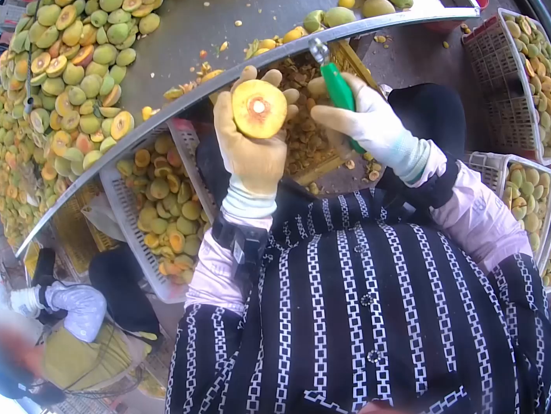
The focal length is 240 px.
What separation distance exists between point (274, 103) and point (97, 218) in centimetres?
87.4

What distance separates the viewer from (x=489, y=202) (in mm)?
190

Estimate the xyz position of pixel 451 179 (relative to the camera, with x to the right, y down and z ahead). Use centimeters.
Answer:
(19.1, -3.0, 20.7)

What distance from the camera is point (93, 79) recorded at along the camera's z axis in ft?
1.233

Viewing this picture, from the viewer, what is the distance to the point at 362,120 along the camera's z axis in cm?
21.4

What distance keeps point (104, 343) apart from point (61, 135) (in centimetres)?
59.4

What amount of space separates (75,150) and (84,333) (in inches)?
19.14

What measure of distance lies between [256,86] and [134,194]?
29.04 inches

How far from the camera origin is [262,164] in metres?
0.265

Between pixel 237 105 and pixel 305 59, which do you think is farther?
pixel 305 59

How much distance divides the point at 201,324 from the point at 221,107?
9.62 inches

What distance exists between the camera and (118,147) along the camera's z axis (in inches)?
16.55

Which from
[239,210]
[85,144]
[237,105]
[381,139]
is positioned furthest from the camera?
[85,144]

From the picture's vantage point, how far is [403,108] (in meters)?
0.355

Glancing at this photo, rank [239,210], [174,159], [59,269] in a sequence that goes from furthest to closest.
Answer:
[59,269] > [174,159] > [239,210]

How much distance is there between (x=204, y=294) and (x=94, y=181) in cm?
93.5

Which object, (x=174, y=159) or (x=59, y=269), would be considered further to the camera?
(x=59, y=269)

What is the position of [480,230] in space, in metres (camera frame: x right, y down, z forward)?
(0.237, 0.026, 0.198)

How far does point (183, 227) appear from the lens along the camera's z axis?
2.255 feet

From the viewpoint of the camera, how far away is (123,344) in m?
0.617

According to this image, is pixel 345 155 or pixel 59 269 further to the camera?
pixel 59 269

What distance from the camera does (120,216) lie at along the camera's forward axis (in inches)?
26.48

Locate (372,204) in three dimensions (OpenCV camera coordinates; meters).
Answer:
(0.161, -0.004, 0.374)
